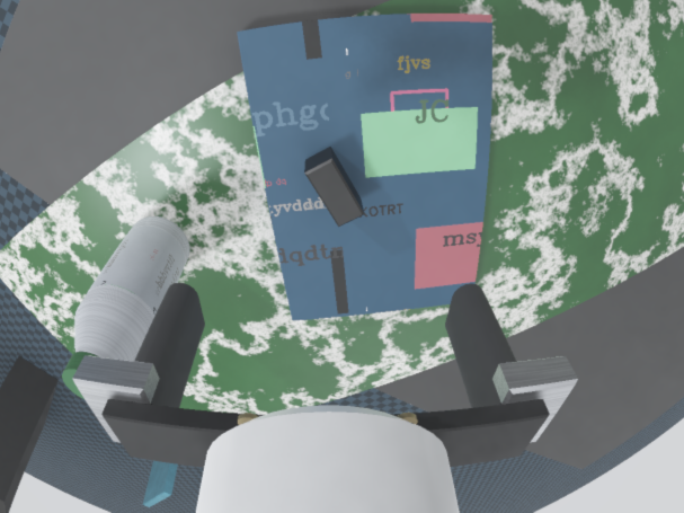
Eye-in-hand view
**Question:** I'm aiming for the bottle: left or right from here?
**Answer:** left

**Question:** How far does the hand need to go straight ahead to be even with the block? Answer in meters.
**Answer:** roughly 0.110 meters

**Question:** left or right for the book
**Answer:** right

**Question:** need to line the fingers up with point (x=385, y=258), which way, left or right?
**Answer:** right

**Question:** How far is the block displaced sideways from the gripper fingers? Answer in meters.
**Answer:** 0.006 meters to the right

